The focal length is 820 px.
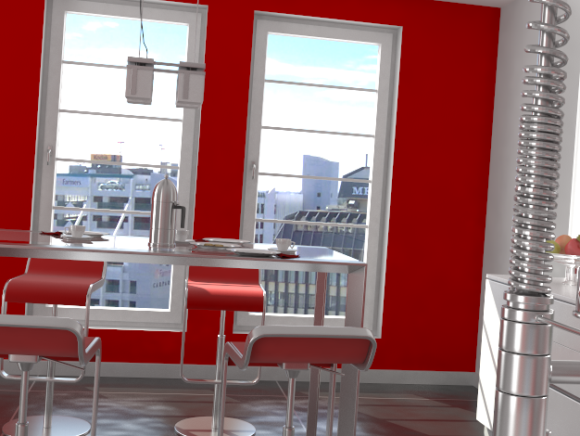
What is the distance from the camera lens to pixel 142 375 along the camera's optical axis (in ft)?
17.3

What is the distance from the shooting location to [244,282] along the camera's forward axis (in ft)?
14.4

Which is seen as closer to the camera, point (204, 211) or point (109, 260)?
point (109, 260)

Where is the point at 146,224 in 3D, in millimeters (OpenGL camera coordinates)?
(-932, -45, -5385)

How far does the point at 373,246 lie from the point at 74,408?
7.32 feet

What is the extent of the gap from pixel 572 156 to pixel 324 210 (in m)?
1.67

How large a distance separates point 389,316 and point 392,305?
77mm

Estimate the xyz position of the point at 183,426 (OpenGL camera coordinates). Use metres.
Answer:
(-0.54, -1.07, -4.26)

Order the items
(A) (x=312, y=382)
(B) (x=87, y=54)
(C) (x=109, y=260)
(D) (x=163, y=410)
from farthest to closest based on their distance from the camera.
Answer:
(B) (x=87, y=54) > (D) (x=163, y=410) > (A) (x=312, y=382) > (C) (x=109, y=260)

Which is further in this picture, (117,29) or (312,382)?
(117,29)

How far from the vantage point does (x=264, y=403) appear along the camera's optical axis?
4.83 meters

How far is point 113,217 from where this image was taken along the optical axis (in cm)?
535

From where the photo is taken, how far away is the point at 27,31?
509 centimetres

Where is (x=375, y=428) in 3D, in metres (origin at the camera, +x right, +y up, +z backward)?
(0.47, -1.14, -4.47)

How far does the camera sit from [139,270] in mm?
5389

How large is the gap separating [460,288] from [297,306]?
1.13 m

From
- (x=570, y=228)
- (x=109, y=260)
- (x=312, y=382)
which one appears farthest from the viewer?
(x=570, y=228)

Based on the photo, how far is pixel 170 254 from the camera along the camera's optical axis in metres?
2.99

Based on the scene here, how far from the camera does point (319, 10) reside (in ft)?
17.6

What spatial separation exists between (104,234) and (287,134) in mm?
2161

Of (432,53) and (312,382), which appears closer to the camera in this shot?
(312,382)

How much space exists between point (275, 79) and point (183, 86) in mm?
2324

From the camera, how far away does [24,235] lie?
3389 millimetres
